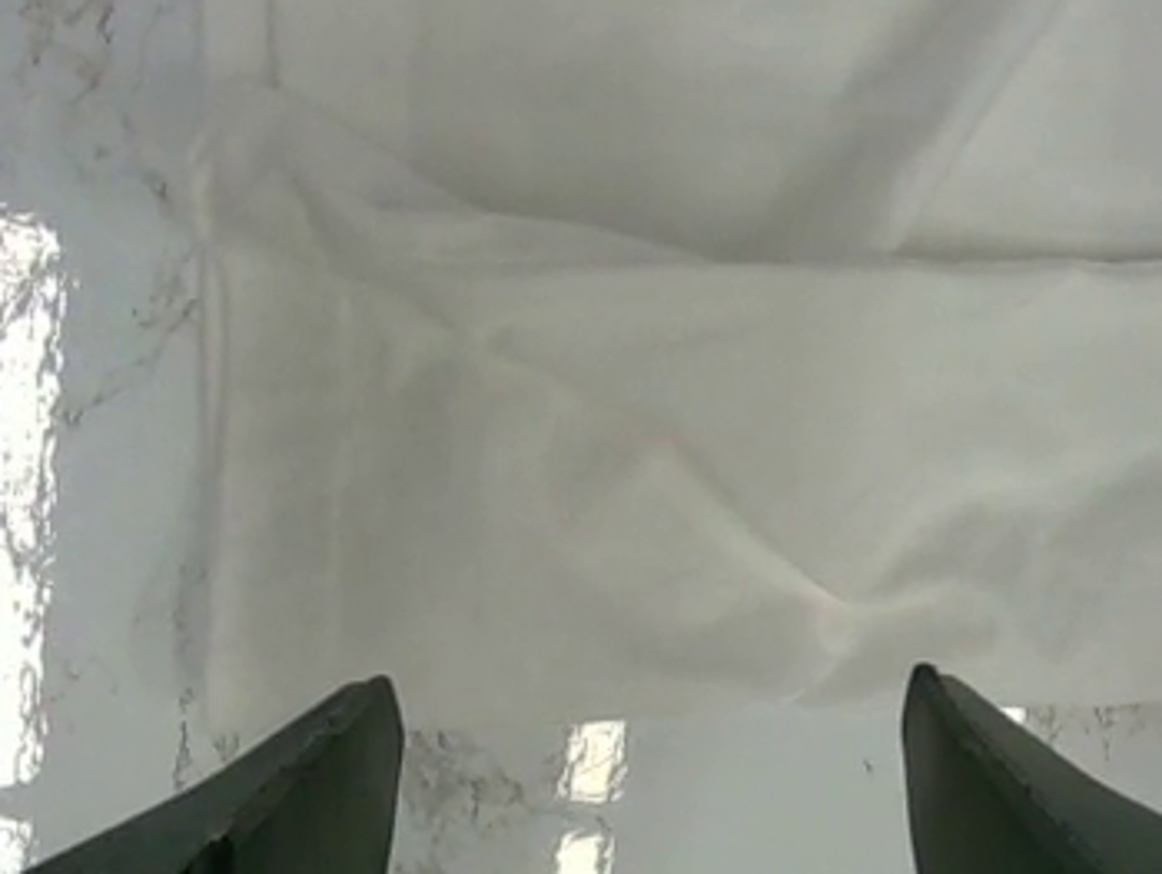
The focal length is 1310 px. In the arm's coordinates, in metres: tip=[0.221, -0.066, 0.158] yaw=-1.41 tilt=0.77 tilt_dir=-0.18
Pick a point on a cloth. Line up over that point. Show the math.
Cloth: pixel (1057, 217)
Where the gripper would land: (446, 520)
Offset right in the image: about 0.150 m
Offset up in the image: about 0.068 m
Image right, in the arm's axes = (cos(yaw), sin(yaw)) = (cos(-1.41), sin(-1.41)) = (0.160, -0.987)
Image up, in the arm's axes = (-sin(yaw), cos(yaw)) = (0.987, 0.160)
Move = offset right * image right + offset up * image up = 0.150 * (0.160, -0.987) + 0.068 * (0.987, 0.160) = (0.091, -0.137) m
Target = tip + move = (0.221, -0.066) + (0.091, -0.137) = (0.312, -0.203) m
Length of the move = sqrt(0.091^2 + (-0.137)^2) = 0.164 m
Lined up already (within 0.02 m)? 0.164 >= 0.02, so no
